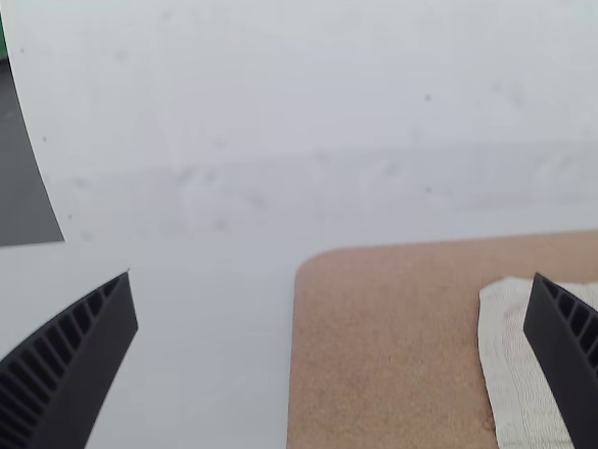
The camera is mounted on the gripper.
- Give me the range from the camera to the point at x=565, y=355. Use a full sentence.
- Relative to the camera, the point at x=565, y=355 sits at a depth of 4.1 in.
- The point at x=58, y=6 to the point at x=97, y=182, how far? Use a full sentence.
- The straight-line distance between the point at x=58, y=6 and the point at x=97, y=182 is 11.2 in.
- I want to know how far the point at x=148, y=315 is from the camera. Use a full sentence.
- Along the camera's viewing axis, the point at x=148, y=315 is 16.4 in out.
